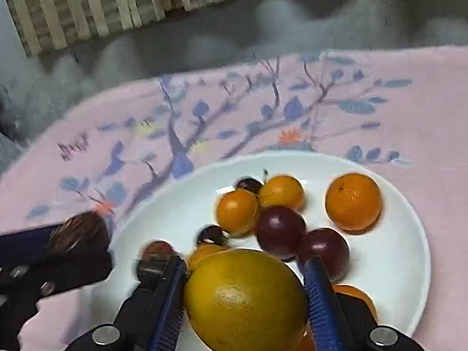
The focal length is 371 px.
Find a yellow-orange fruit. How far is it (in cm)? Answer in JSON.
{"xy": [245, 305], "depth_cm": 10.2}
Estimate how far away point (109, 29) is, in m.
0.919
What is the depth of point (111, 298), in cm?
26.8
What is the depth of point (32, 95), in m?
1.142
